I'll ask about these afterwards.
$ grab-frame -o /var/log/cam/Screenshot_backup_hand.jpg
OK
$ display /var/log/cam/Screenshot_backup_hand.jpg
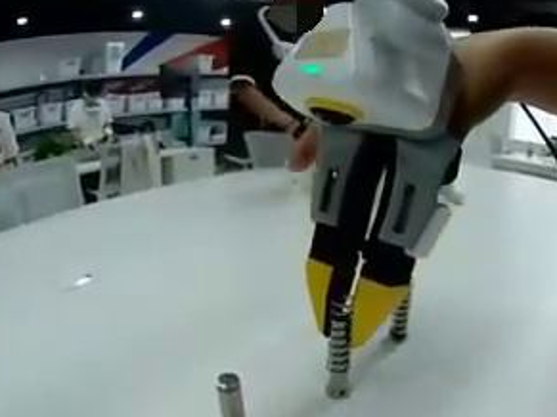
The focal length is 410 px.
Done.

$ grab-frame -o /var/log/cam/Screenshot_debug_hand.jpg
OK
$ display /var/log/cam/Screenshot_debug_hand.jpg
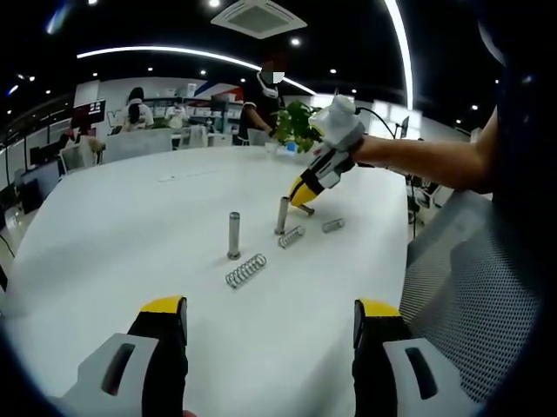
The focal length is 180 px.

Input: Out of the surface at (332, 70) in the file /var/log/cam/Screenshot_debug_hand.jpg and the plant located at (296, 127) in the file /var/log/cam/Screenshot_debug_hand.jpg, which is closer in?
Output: the plant located at (296, 127) in the file /var/log/cam/Screenshot_debug_hand.jpg
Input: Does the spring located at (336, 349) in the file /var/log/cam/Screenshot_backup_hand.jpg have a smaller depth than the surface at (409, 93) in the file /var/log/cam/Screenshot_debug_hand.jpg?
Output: yes
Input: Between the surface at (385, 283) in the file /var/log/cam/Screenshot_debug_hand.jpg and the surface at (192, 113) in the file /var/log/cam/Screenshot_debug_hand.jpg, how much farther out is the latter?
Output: 3606 millimetres
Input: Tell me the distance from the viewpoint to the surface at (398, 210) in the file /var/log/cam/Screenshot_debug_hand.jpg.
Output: 477 millimetres
